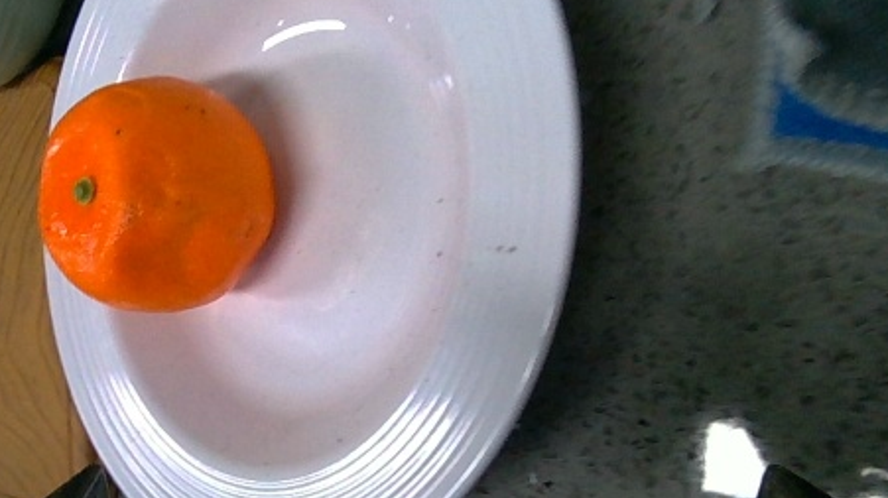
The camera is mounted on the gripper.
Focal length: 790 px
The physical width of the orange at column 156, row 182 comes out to 71 millimetres.
